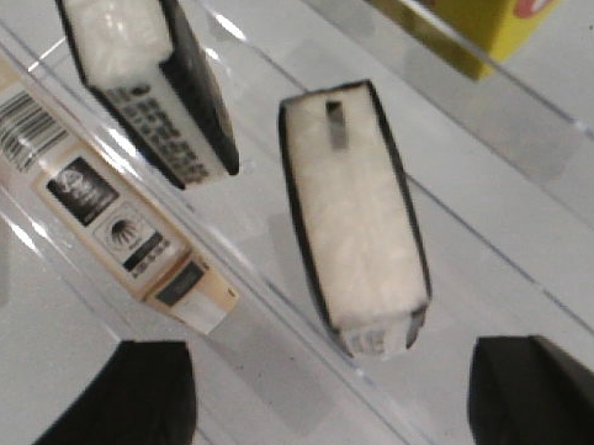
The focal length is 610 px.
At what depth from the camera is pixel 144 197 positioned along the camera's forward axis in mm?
206

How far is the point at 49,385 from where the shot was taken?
0.276 metres

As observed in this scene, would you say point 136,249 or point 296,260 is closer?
point 136,249

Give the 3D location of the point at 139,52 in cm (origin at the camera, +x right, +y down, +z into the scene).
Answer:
(-3.8, -4.2, 15.1)

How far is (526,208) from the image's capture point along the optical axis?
0.284m

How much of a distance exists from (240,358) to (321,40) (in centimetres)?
16.8

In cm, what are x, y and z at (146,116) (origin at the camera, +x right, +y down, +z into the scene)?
(-4.1, -2.9, 16.7)

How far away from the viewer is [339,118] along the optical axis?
0.454 ft

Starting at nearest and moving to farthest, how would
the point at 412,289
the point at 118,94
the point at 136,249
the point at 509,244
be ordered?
1. the point at 412,289
2. the point at 118,94
3. the point at 136,249
4. the point at 509,244

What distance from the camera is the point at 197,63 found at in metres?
0.170

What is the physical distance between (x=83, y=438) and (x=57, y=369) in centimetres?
21.0

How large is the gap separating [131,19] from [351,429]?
0.610 ft

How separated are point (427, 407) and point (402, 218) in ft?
0.509

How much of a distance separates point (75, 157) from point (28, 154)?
1.6 cm

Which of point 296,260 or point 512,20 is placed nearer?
point 512,20

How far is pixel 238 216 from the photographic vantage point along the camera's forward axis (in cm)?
29.2

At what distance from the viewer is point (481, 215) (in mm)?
285

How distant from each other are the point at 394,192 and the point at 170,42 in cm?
6.8

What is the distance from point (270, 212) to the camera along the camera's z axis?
291 mm

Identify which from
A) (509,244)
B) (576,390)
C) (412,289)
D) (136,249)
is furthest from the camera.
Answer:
(509,244)

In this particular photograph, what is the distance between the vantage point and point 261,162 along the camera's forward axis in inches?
11.80

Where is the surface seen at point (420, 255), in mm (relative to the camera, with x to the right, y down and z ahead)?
(27, 7, 129)

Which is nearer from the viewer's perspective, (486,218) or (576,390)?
(576,390)
